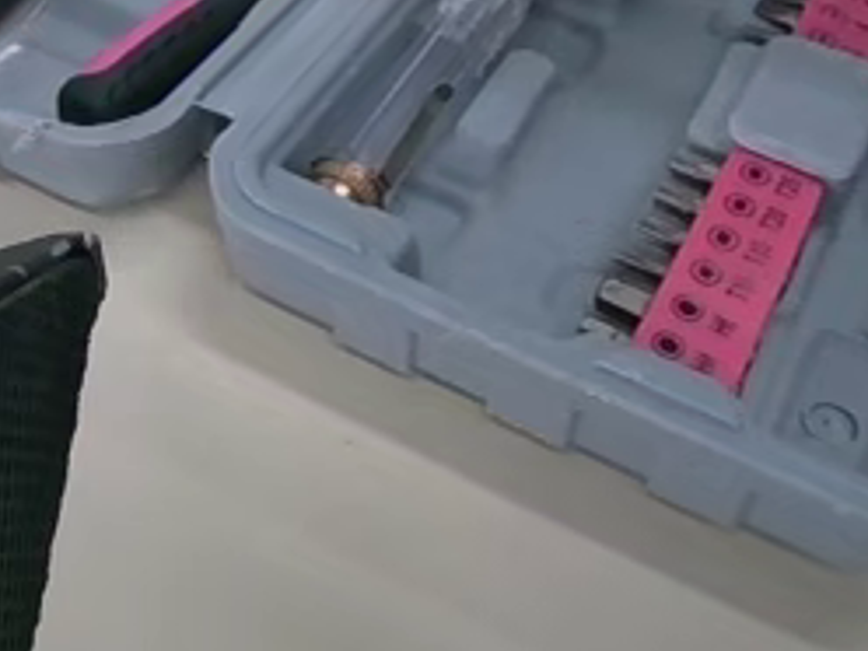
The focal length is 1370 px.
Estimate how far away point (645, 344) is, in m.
0.190
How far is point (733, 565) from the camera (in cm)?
18.6
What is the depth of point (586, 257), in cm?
21.4
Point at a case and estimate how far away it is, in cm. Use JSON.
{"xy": [855, 449], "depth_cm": 19.1}
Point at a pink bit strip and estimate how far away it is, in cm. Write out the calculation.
Pixel: (715, 302)
Edges: (683, 241), (781, 288)
Apparent size = sqrt((781 - 683)^2 + (288 - 241)^2) = 109 px
Physical size ≈ 1.6 cm
Distance from the camera = focal length * physical size / apparent size = 1370 * 1.6 / 109 = 20.1 cm
